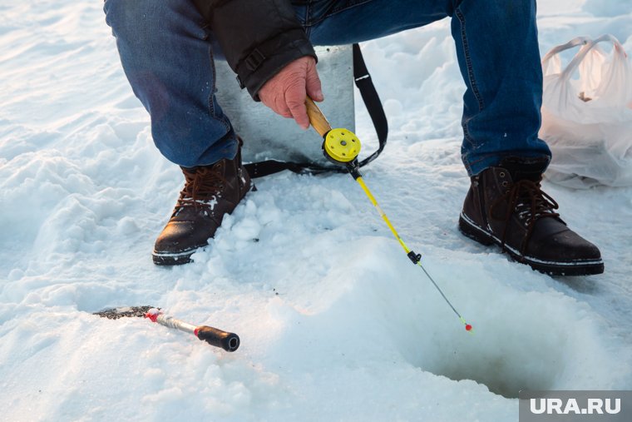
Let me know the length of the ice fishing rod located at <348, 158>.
0.43 m
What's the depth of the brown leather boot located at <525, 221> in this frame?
1.26 m
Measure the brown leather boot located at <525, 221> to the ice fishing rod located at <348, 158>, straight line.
0.36 m
